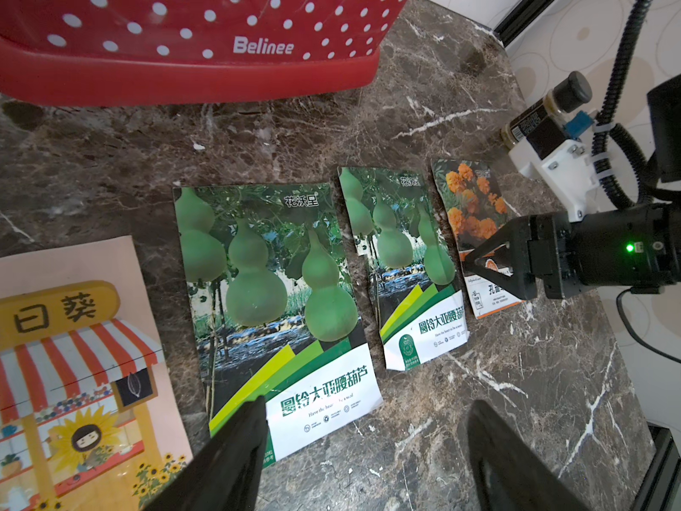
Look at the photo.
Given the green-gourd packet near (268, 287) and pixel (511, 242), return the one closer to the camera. The closer one is the green-gourd packet near (268, 287).
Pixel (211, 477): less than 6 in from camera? yep
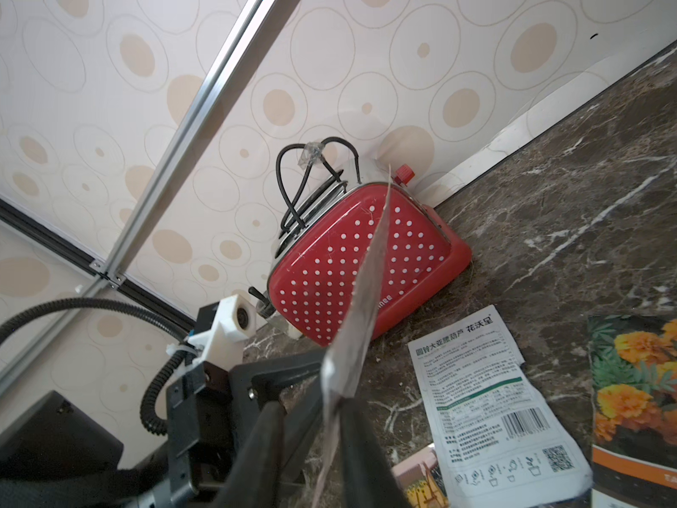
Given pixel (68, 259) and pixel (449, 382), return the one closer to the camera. The closer one is pixel (449, 382).
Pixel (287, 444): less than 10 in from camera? yep
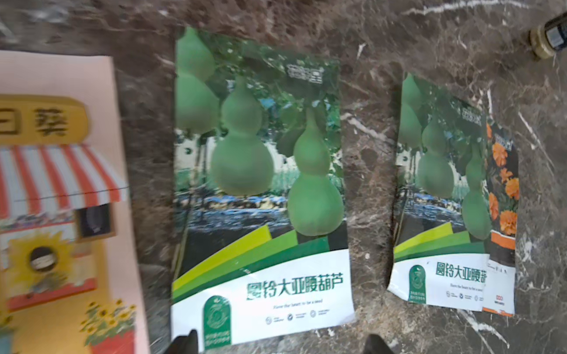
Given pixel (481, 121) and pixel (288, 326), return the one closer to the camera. The closer one is pixel (288, 326).
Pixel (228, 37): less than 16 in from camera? yep
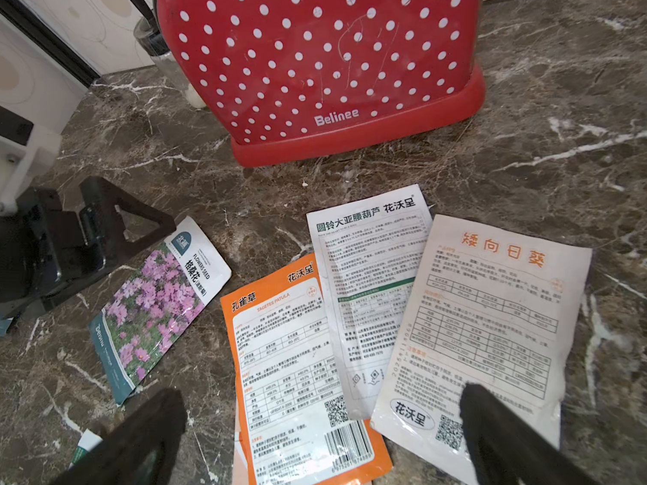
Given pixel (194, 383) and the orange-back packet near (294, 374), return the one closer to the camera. The closer one is the orange-back packet near (294, 374).
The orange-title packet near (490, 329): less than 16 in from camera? yep
